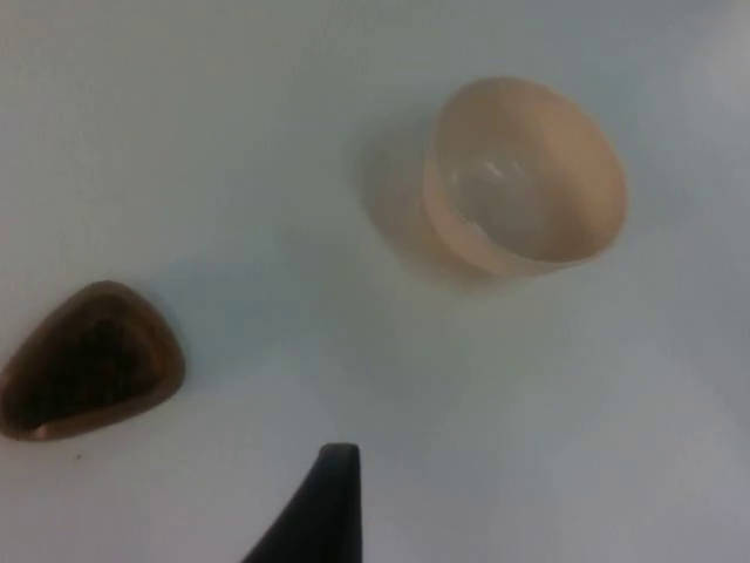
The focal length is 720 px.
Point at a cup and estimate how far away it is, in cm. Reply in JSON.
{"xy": [90, 359], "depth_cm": 38.6}
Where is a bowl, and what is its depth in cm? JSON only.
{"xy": [523, 176], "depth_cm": 54.6}
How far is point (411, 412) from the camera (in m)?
0.45
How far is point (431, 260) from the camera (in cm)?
50.0
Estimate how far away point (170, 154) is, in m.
0.47
